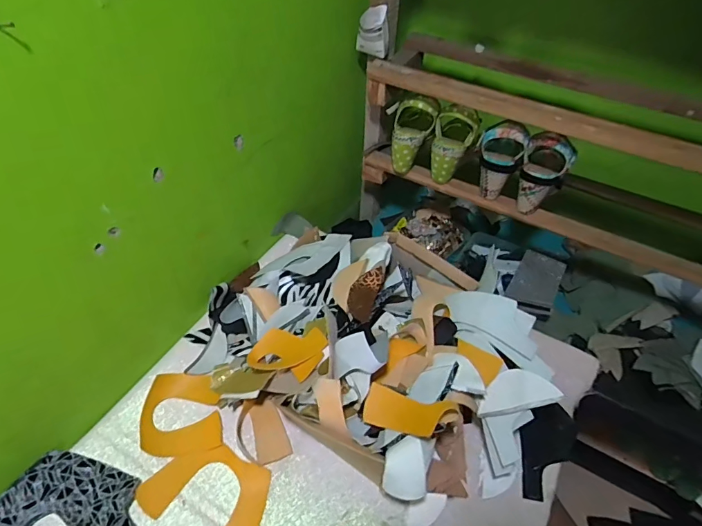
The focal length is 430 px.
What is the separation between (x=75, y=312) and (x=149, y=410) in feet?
0.640

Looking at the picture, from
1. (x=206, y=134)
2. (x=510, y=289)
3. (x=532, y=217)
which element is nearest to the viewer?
(x=206, y=134)

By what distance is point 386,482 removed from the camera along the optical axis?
52.6 cm

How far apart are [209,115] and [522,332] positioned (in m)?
0.532

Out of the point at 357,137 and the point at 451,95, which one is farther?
the point at 357,137

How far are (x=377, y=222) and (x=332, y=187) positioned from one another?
0.187 meters

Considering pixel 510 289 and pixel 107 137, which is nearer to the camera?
pixel 107 137

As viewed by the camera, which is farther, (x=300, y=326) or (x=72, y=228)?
(x=300, y=326)

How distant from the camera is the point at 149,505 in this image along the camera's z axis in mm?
579

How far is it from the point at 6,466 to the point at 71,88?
482 millimetres

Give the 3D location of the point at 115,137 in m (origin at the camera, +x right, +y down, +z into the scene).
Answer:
(-0.264, -0.141, 0.480)

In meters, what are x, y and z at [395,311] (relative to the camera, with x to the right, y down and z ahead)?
(0.072, 0.078, 0.704)

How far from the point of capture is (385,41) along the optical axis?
799 millimetres

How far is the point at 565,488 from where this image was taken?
4.262 ft

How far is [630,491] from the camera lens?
1.344 metres

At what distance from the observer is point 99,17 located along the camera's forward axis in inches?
16.15

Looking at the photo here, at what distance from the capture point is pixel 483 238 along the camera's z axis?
1052 mm

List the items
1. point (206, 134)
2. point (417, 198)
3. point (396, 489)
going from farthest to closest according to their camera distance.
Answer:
point (417, 198), point (206, 134), point (396, 489)

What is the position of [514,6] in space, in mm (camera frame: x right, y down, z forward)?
(363, -571, 947)

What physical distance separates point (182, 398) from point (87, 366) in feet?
0.468

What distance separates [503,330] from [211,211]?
1.557 ft

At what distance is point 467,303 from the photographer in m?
0.655

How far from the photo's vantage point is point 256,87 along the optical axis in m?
0.651
